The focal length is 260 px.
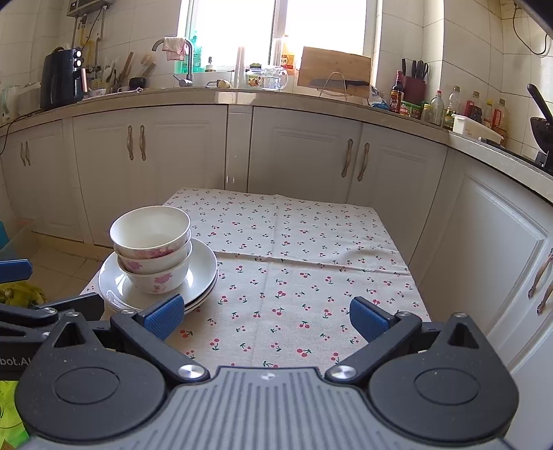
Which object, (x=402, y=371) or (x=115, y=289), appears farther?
(x=115, y=289)

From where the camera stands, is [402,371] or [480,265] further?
[480,265]

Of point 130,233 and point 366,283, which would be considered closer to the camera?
point 130,233

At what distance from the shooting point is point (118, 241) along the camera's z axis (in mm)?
296

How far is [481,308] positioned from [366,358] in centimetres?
81.5

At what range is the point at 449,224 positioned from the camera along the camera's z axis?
79.7 cm

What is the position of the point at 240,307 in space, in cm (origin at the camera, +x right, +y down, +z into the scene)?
(-4.1, 10.0, 35.7)

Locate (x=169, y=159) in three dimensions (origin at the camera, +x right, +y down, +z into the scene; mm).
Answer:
(-387, -304, 919)

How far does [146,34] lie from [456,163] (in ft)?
5.540

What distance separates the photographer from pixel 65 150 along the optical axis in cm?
89.6

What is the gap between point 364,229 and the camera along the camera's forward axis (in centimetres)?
58.8

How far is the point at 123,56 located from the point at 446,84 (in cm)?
174.4

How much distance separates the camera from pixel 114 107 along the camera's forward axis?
77.2 cm

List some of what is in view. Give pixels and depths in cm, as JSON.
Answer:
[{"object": "top bowl", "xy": [150, 227], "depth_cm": 34.7}, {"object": "cherry-print tablecloth", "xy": [310, 277], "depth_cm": 42.9}]

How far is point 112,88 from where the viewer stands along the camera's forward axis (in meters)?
1.107

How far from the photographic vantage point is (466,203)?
0.688 m

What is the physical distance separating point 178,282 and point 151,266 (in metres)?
0.056

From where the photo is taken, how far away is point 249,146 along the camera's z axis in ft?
2.876
